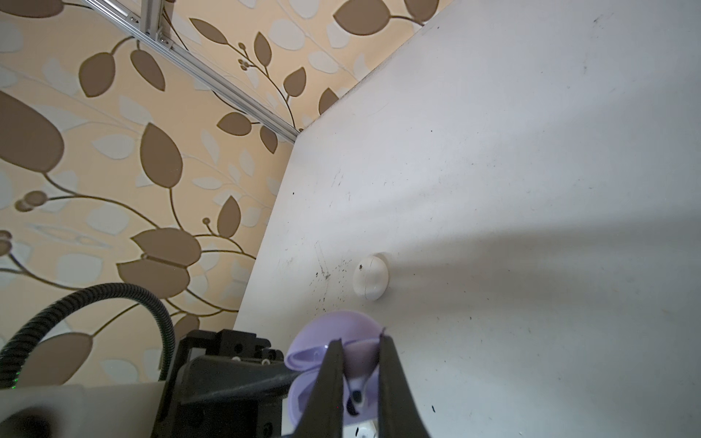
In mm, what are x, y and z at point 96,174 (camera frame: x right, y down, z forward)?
(-559, -75, 522)

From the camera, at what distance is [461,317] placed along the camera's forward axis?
8.38 inches

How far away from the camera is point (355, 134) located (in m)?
0.497

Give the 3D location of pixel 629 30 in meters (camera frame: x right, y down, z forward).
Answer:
(0.223, -0.141, 0.202)

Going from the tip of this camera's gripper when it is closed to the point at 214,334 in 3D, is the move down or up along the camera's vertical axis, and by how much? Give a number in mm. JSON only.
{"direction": "down", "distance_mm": 29}

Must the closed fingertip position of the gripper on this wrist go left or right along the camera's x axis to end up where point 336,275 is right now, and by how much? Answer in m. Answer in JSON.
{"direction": "left", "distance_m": 0.032}

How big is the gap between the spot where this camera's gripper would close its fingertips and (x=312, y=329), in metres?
0.025

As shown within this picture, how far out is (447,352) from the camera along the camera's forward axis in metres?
0.211

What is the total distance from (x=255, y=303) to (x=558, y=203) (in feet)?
1.817

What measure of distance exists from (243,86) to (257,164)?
213 mm

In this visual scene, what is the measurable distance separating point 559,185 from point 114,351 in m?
0.773

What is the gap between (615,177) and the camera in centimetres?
17.3

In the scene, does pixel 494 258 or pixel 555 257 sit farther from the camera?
pixel 494 258

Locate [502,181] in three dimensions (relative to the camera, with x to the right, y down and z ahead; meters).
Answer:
(0.135, -0.028, 0.233)

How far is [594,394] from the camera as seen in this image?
0.468 ft

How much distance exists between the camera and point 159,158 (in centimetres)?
60.1

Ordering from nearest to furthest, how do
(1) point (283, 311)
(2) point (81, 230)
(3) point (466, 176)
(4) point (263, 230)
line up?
(3) point (466, 176), (1) point (283, 311), (2) point (81, 230), (4) point (263, 230)

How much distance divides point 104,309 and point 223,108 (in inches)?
21.27

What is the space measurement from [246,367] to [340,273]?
0.763ft

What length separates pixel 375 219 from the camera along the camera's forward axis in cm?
34.8

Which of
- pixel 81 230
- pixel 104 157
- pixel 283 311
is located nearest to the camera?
pixel 283 311

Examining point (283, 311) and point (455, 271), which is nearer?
point (455, 271)

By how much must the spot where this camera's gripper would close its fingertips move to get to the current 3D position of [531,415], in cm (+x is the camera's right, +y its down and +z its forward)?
(11.2, 7.3, 6.4)

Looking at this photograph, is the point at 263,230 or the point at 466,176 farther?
the point at 263,230

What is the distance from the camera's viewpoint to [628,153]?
6.80 inches

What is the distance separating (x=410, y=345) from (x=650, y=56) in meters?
0.292

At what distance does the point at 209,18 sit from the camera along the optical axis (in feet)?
1.860
